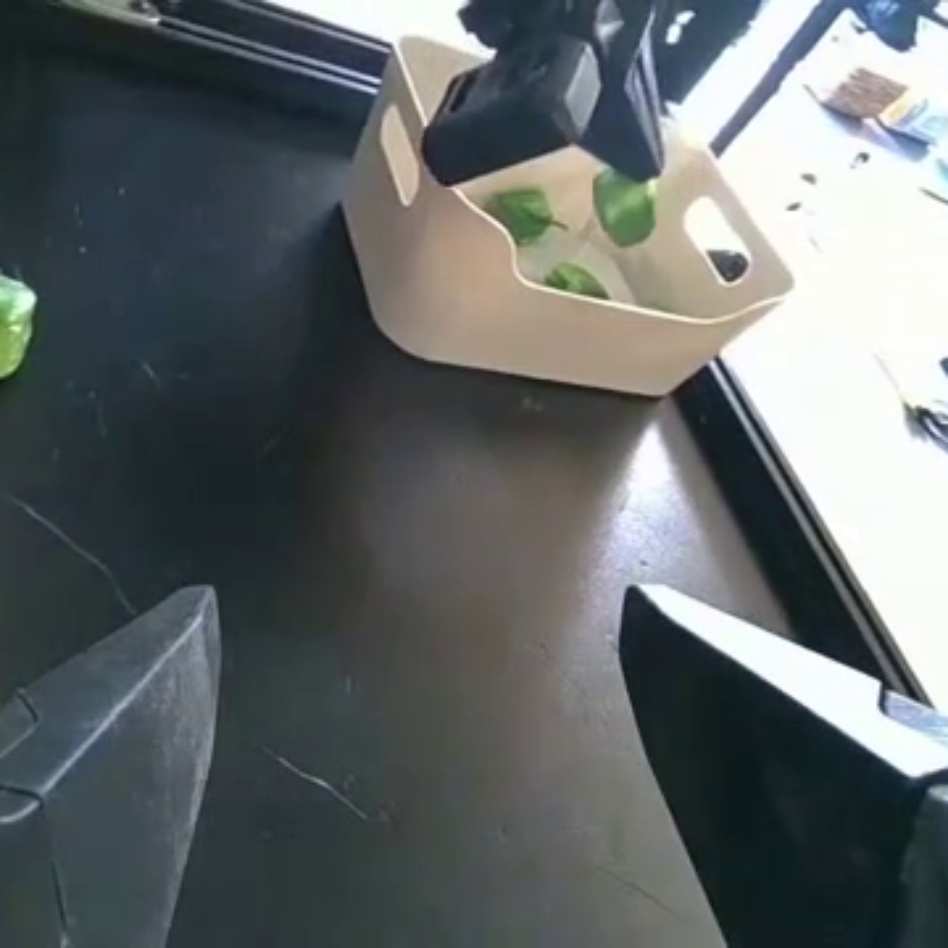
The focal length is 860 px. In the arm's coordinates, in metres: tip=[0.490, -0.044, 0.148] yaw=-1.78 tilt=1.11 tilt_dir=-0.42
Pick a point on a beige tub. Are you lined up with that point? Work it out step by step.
Beige tub: pixel (420, 251)
Spot straight below the gripper: (171, 905)
Offset right in the picture ≈ 0.055 m
Offset up in the picture ≈ 0.236 m
Picture right, in the arm's axes = (cos(yaw), sin(yaw)) = (cos(-1.78), sin(-1.78)) = (-0.208, -0.978)
Picture up, in the arm's axes = (-sin(yaw), cos(yaw)) = (0.978, -0.208)
Move = offset right * picture right + offset up * picture up = 0.055 * (-0.208, -0.978) + 0.236 * (0.978, -0.208) = (0.219, -0.103) m
New position = tip + move = (0.490, -0.044) + (0.219, -0.103) = (0.709, -0.147) m
Length of the move = sqrt(0.219^2 + (-0.103)^2) = 0.242 m
Lined up (within 0.02 m)? 0.242 >= 0.02, so no
